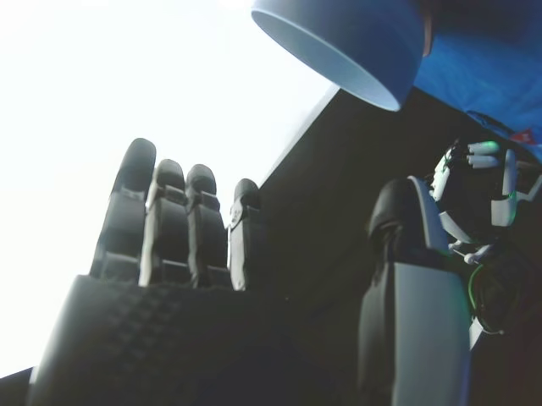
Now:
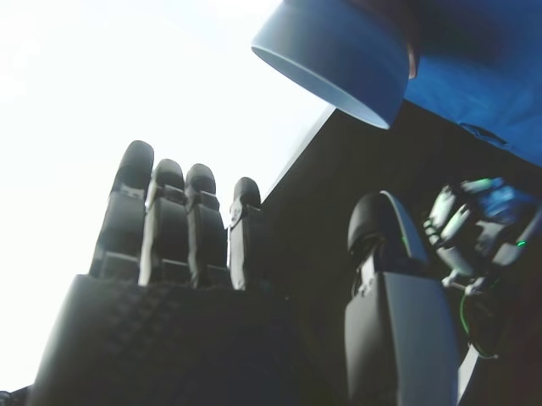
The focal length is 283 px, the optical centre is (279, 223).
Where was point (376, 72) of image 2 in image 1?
[391, 43]
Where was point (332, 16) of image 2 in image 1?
out of view
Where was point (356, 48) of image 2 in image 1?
[369, 15]
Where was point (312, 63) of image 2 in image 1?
[320, 29]
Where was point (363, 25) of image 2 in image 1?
out of view
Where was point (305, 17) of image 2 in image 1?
out of view
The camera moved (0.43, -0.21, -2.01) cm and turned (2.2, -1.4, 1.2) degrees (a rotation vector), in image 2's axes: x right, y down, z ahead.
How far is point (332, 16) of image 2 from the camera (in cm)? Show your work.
Same point in image 1: out of view, so can't triangulate
Depth by eye ≈ 20.4 cm
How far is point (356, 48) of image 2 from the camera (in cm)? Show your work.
Same point in image 1: (369, 15)
Lens distortion: too large to triangulate
Depth by eye ≈ 20.2 cm
